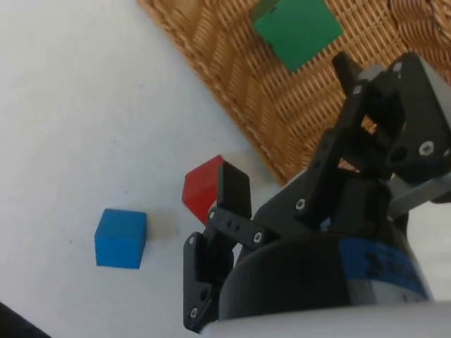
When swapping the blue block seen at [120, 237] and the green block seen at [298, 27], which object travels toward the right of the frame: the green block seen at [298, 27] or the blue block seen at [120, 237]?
the blue block
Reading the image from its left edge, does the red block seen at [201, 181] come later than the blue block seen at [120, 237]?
yes
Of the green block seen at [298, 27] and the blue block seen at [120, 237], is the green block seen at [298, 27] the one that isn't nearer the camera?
no
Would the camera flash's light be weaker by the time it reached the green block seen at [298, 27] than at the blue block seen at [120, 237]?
no
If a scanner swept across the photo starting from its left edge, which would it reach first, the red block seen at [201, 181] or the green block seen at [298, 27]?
the red block
